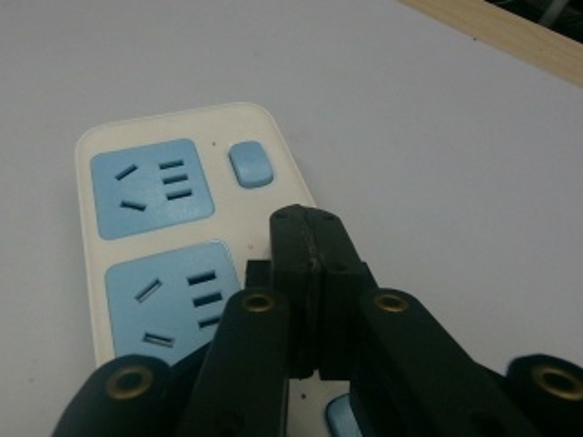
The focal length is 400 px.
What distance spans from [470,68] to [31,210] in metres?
0.232

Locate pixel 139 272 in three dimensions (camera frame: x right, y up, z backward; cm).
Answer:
(-4.1, -1.5, -10.5)

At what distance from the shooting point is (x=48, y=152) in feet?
0.526

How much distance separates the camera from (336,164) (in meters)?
0.177

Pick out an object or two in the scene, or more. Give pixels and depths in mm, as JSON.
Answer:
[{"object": "power strip", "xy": [155, 226], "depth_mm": 114}]

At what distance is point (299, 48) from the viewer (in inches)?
8.73

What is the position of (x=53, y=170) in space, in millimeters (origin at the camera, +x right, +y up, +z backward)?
(-97, 20, -156)

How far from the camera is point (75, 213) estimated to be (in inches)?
5.73

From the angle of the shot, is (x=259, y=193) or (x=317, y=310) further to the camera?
(x=259, y=193)

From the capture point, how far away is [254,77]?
0.203m

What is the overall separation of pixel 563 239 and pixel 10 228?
0.218 meters

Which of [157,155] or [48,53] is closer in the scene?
[157,155]

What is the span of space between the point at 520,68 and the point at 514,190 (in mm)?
97

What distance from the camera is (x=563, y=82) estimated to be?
233mm

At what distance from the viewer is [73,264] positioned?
134 millimetres

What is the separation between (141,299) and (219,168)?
0.162ft

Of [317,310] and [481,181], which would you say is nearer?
[317,310]

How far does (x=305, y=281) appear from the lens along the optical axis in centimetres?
7.8
